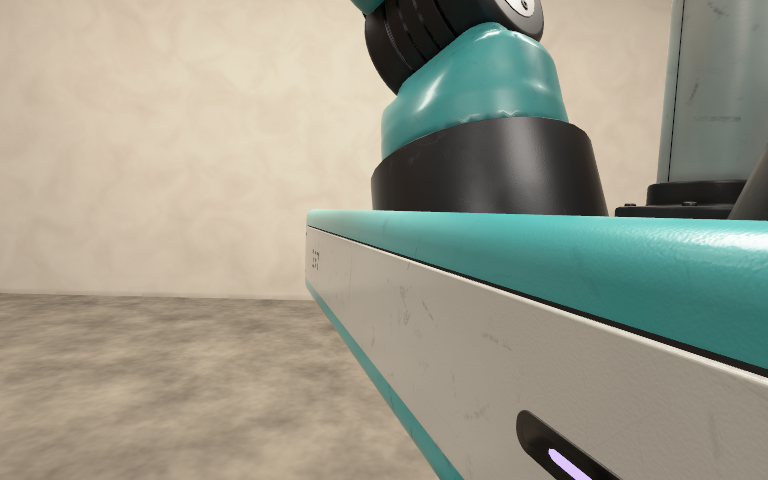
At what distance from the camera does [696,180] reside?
0.188 m

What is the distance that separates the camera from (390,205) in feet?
0.904

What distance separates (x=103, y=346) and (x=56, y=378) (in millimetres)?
426

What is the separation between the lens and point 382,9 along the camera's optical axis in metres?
0.355

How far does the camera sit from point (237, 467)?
4.009 ft

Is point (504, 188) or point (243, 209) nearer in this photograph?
point (504, 188)

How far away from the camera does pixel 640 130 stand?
351.4 centimetres

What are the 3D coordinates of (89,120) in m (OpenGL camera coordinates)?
(-2.515, 1.020, -3.290)

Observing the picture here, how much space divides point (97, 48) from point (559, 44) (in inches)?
156.72

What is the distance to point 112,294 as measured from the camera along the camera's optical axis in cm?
340.8

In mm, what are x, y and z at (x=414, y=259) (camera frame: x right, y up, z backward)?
(10, -6, -123)

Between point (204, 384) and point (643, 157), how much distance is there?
3924mm

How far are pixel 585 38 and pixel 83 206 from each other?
4649 millimetres

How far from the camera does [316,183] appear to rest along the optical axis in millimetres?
3417

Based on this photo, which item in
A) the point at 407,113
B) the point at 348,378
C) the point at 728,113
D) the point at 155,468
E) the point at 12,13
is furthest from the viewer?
the point at 12,13

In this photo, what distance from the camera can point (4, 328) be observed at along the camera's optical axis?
8.050 feet

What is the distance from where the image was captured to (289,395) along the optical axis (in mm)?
1704

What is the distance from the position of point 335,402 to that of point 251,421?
34.7 cm

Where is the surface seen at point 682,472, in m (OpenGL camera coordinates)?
(0.035, -0.028, -0.046)

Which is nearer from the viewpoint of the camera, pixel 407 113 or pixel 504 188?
pixel 504 188

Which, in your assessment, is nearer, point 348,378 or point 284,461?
point 284,461

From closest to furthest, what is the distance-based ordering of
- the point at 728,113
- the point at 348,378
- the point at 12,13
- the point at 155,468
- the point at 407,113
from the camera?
the point at 728,113, the point at 407,113, the point at 155,468, the point at 348,378, the point at 12,13

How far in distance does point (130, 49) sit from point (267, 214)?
70.27 inches
